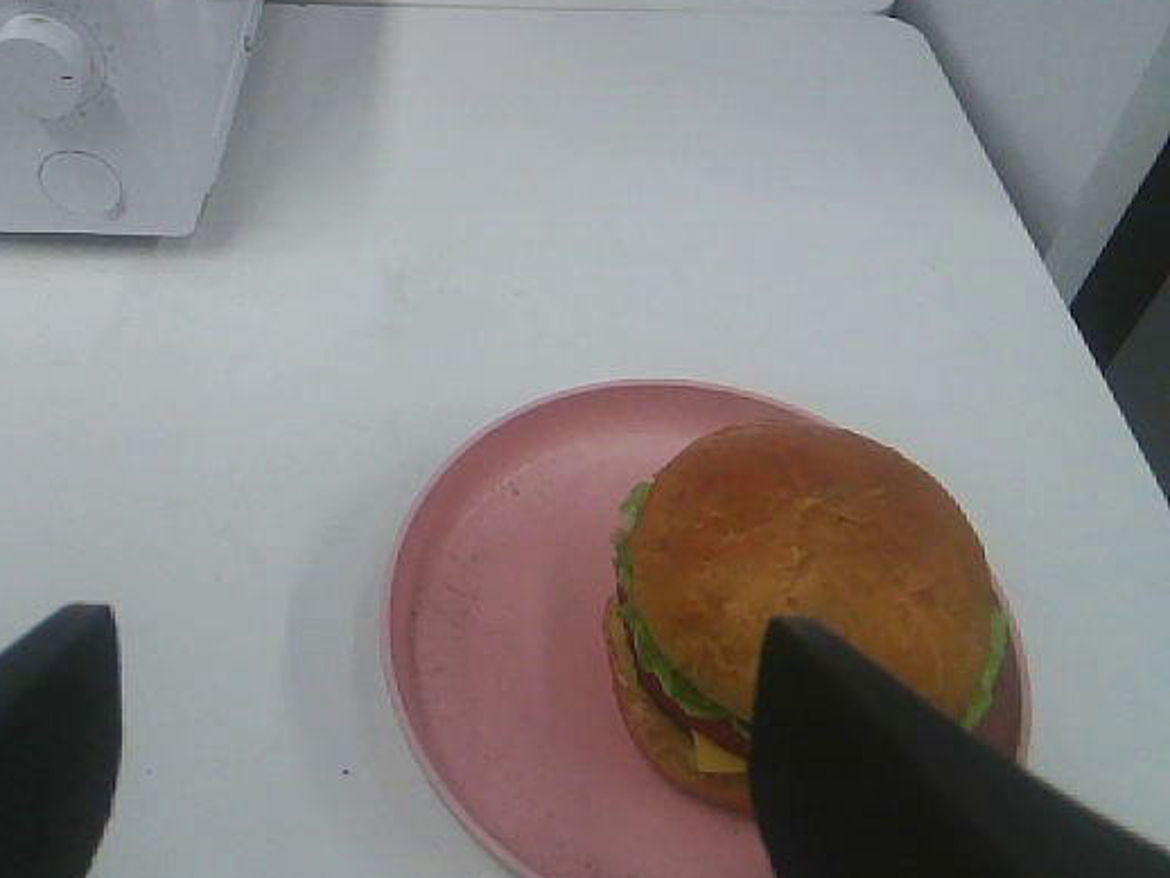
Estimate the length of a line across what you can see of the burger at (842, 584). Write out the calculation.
True span ~ 11.1 cm
Edges: (612, 664), (979, 537)
Span in pixels = sqrt((979 - 612)**2 + (664 - 537)**2) = 388 px
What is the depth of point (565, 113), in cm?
61.9
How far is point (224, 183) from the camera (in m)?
0.573
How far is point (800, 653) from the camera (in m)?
0.109
